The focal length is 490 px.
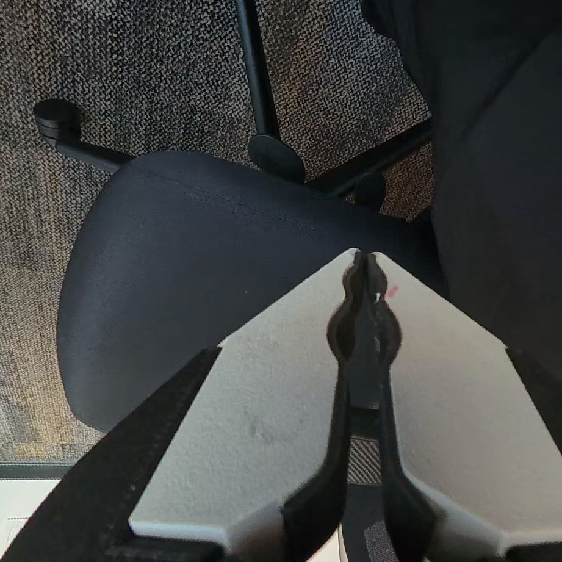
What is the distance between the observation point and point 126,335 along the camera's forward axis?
0.562m

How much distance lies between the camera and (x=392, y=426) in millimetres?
77

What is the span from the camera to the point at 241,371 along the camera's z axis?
3.62 inches

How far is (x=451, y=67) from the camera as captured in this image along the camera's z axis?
0.333 meters

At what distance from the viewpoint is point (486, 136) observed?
0.270m

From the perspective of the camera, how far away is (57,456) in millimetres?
2022

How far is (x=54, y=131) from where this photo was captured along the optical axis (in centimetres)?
84.7

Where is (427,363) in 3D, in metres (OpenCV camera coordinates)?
(0.028, 0.016, 0.088)

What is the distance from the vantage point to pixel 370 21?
66.9 cm

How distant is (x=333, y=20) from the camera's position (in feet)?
2.478
